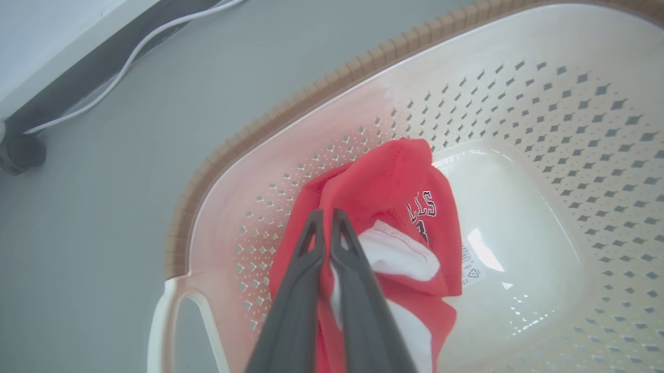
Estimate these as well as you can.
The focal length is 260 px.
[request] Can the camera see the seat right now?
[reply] Nope
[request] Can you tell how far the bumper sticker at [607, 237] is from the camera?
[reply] I don't see any bumper sticker in this image.
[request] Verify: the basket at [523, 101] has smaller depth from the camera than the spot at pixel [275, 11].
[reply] Yep
